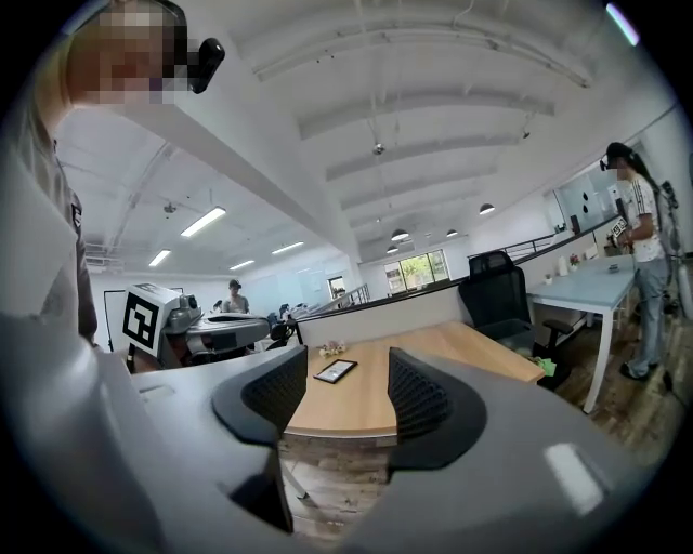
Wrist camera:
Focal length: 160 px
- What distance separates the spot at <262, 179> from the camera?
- Approximately 1.16 m.
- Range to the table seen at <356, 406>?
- About 0.51 m from the camera.
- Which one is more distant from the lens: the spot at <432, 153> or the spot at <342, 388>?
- The spot at <432, 153> is more distant.
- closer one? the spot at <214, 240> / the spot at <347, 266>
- Pretty sure it's the spot at <214, 240>.
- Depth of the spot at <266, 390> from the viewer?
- 0.06 m from the camera.
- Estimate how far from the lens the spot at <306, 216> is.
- 2.06 m, roughly.
